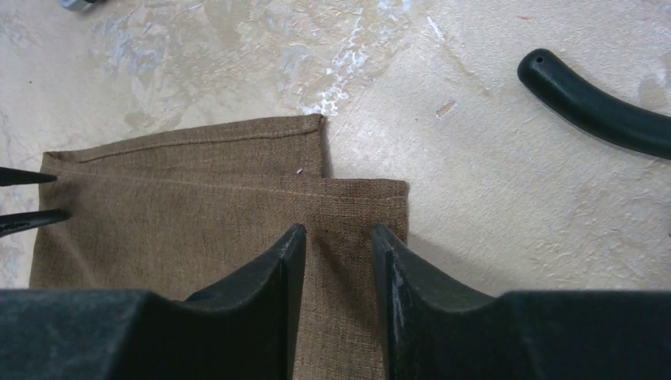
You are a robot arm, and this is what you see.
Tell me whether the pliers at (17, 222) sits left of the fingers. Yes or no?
Yes

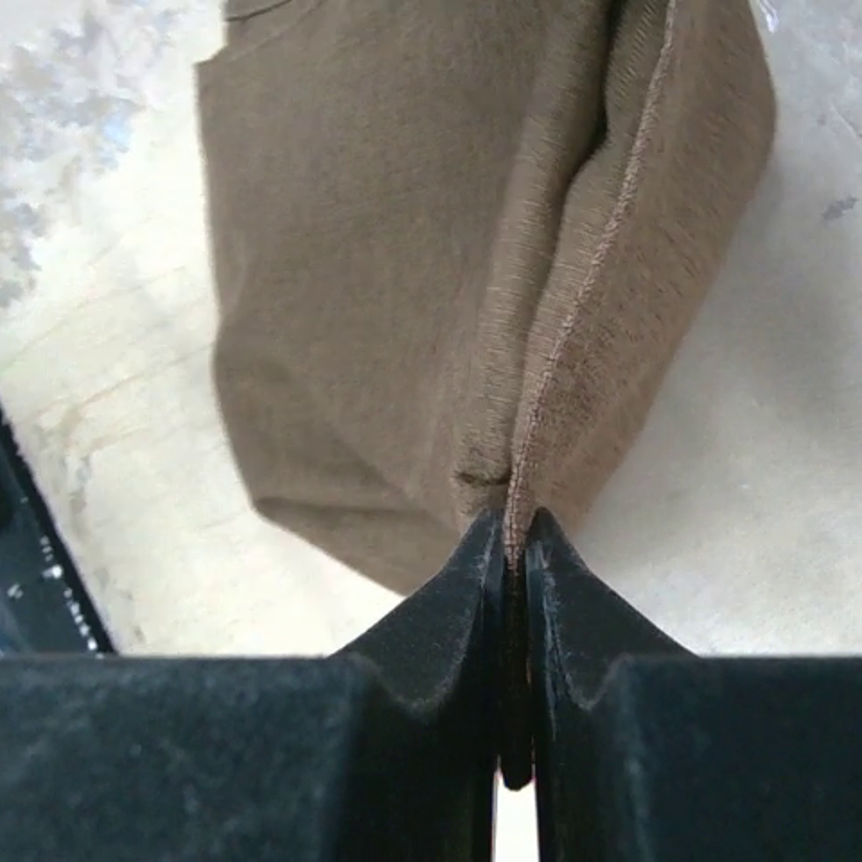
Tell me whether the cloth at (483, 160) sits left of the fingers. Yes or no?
Yes

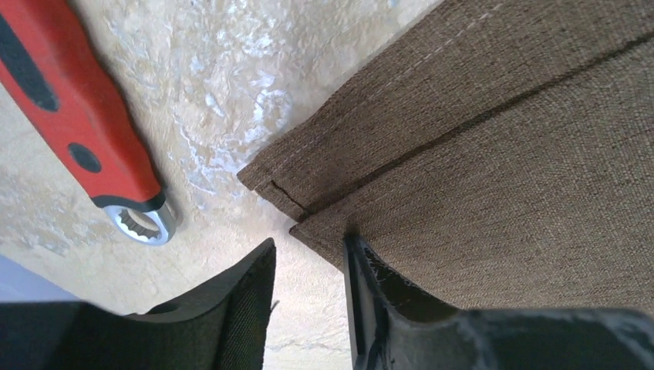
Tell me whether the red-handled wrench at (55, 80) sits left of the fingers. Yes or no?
Yes

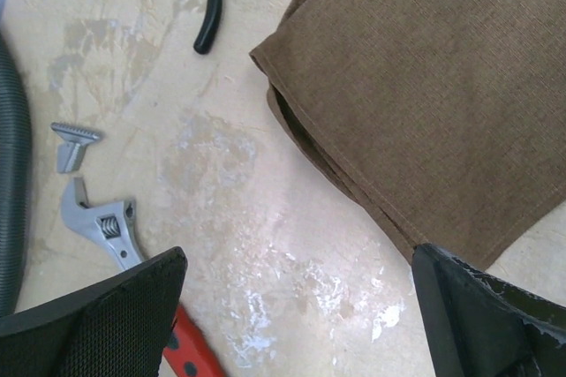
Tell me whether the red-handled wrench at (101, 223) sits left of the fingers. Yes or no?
Yes

